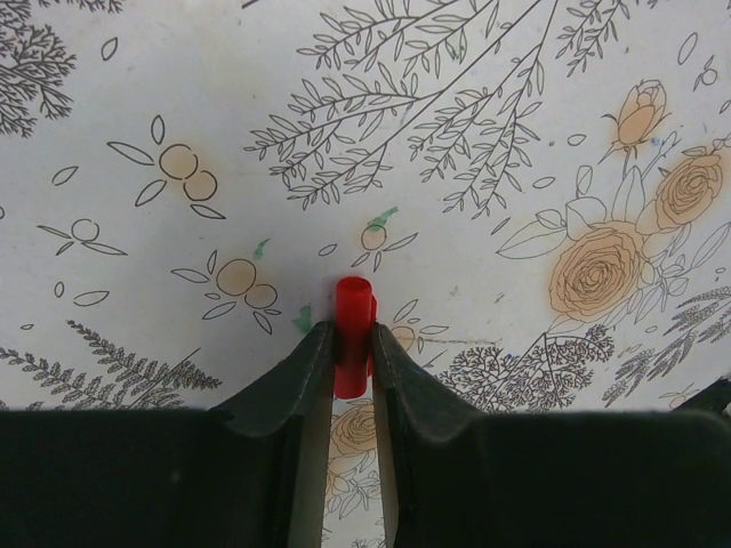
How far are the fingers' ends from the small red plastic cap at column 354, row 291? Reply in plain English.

The distance from the fingertips to the small red plastic cap at column 354, row 291 is 20 mm.

